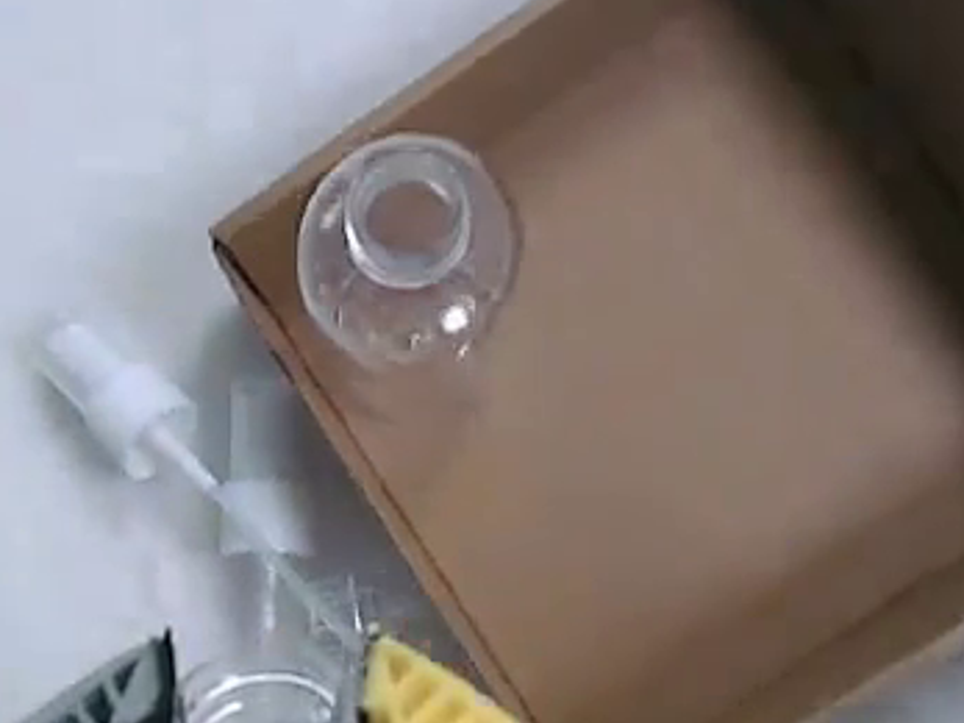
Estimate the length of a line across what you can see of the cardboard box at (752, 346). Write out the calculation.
Actual size ≈ 15.7 cm
Opposite edges: (528, 9), (955, 650)
Size in the image = √((955 − 528)² + (650 − 9)²) = 770 px
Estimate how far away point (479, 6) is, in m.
0.317
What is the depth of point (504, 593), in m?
0.312
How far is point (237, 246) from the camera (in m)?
0.277
